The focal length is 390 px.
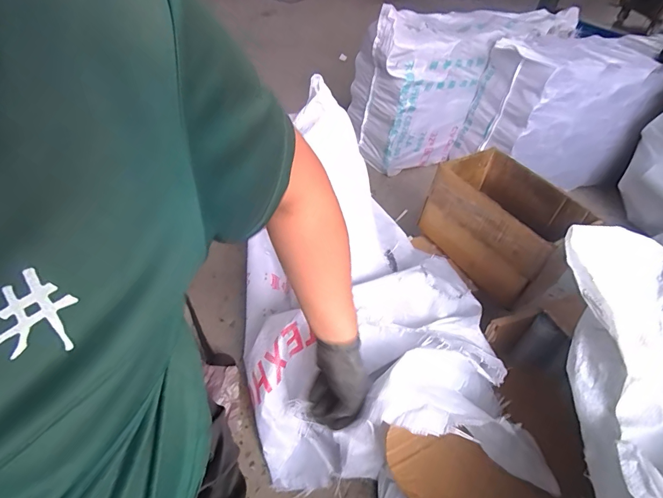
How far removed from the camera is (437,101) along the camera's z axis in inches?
52.00

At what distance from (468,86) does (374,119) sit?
0.339 meters

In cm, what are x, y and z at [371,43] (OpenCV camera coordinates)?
(12.3, -62.9, 118.7)

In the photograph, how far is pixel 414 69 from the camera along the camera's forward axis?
46.60 inches

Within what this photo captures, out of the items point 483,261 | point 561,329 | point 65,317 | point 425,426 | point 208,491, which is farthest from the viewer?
point 483,261

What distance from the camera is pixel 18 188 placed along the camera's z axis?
15.2 centimetres

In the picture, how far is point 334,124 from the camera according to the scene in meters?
0.858

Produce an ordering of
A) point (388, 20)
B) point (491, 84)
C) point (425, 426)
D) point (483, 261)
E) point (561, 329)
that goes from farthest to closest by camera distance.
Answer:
point (491, 84) > point (388, 20) > point (483, 261) > point (561, 329) > point (425, 426)

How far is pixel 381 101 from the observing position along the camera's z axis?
4.260ft

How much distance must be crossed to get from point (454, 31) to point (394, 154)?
1.356 ft

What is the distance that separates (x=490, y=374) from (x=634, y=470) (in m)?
0.228

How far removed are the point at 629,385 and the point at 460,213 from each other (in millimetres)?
512

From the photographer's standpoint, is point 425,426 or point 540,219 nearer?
point 425,426

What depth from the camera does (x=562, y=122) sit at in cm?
121.6

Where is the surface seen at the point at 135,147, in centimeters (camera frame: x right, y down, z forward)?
(-9.2, -4.8, 18.1)

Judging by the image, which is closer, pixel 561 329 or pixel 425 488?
pixel 425 488

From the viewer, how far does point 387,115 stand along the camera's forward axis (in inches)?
51.21

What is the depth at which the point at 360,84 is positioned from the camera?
4.437 ft

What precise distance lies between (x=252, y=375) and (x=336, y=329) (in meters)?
0.299

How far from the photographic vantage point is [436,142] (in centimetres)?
144.7

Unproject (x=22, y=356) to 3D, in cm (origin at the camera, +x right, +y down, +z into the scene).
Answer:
(-13.1, 4.5, 16.3)

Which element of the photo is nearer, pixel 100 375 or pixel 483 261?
pixel 100 375

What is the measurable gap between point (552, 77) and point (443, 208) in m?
0.580
